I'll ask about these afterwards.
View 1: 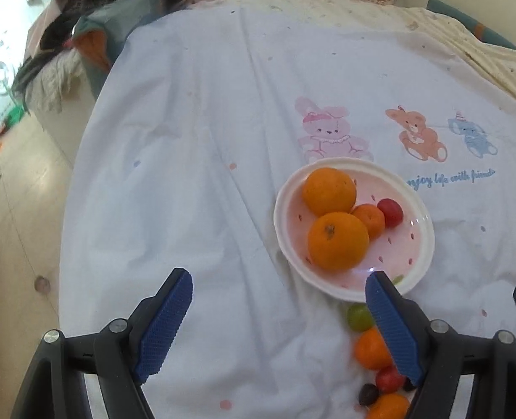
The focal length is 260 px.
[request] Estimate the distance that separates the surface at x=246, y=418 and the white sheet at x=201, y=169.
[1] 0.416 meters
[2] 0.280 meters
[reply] [2]
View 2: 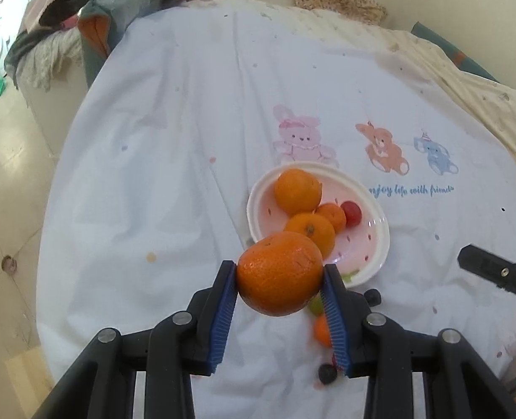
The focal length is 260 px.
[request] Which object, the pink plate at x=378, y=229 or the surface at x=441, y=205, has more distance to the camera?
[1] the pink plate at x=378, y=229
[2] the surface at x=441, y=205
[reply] [2]
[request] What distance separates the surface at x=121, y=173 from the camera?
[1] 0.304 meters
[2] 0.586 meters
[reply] [1]
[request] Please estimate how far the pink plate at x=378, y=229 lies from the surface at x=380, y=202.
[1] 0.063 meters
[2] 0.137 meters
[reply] [1]
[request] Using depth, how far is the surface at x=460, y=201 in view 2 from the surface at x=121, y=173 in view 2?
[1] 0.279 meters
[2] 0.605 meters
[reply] [2]
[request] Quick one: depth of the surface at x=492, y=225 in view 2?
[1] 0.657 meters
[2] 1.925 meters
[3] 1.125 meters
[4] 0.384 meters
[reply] [4]
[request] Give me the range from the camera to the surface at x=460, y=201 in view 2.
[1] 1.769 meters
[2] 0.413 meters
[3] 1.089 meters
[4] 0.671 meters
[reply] [2]
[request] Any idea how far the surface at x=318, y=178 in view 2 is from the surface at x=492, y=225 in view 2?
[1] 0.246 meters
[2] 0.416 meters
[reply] [2]
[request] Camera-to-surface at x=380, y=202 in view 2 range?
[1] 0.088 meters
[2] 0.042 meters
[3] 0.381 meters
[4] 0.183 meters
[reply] [3]
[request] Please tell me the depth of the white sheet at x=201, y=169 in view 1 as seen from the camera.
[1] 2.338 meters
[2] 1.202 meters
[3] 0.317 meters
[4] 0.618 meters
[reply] [3]
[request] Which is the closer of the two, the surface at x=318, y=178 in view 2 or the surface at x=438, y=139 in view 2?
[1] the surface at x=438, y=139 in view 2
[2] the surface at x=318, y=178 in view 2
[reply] [2]
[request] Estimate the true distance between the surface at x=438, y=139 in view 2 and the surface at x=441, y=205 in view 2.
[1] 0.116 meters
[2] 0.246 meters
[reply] [2]
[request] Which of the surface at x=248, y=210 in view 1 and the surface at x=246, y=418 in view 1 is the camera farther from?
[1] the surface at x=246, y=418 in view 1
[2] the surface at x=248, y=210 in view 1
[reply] [2]
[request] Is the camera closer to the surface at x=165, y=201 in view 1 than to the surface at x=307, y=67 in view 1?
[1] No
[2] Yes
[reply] [2]
